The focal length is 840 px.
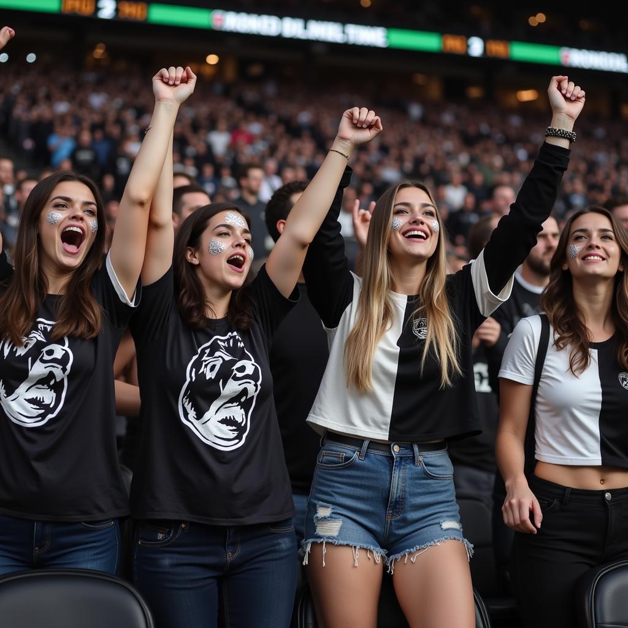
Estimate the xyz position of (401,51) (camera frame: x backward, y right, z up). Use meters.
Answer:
(-21.81, 2.26, 6.79)

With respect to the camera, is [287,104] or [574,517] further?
[287,104]

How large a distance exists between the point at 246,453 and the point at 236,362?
26 cm

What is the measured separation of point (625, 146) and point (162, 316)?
2314cm

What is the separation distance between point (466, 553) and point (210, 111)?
14878mm

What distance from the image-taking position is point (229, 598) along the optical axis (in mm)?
2369

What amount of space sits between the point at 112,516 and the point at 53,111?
1270cm

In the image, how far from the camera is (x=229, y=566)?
235cm

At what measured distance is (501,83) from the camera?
2808cm

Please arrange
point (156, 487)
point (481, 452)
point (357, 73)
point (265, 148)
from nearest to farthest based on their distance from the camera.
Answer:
point (156, 487), point (481, 452), point (265, 148), point (357, 73)

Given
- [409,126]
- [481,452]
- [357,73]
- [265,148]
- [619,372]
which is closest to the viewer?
[619,372]

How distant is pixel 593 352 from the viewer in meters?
2.81

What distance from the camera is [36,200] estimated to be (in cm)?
259

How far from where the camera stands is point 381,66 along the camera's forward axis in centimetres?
2622

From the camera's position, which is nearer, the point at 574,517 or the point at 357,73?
the point at 574,517

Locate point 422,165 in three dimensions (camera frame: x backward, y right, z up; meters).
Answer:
(-16.31, 2.10, 2.87)

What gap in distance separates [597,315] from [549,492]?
657 mm

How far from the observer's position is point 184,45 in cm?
2331

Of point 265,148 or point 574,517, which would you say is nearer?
point 574,517

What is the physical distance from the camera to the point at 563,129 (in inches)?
108

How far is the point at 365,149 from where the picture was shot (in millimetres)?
17219

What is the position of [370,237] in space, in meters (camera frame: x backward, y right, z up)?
(-2.81, 0.19, 0.26)

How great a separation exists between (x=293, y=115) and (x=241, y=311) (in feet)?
55.6
